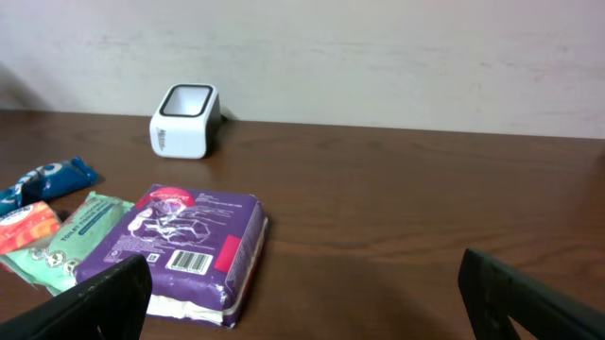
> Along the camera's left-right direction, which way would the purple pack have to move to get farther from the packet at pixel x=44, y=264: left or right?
right
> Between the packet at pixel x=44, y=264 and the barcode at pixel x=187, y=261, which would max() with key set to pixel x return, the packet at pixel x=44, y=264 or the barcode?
the barcode
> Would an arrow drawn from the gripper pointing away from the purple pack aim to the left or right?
right
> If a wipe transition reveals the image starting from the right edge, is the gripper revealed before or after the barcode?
before
